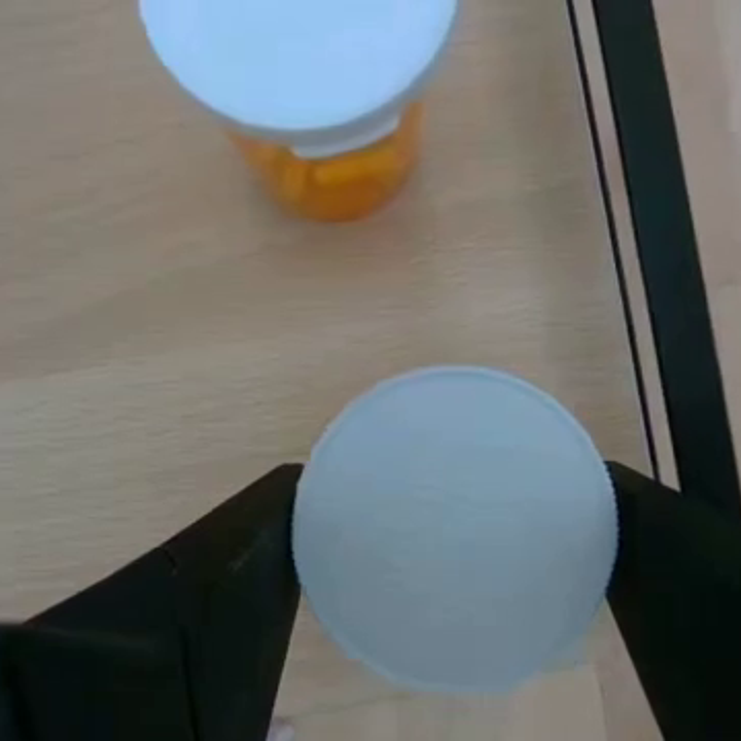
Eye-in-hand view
I'm curious how wide the white cap at (455, 517) is. Answer in millimetres. No need to be exact. -> 42 mm
Range to the white cap at (455, 517), in millimetres? No need to be exact. -> 85 mm
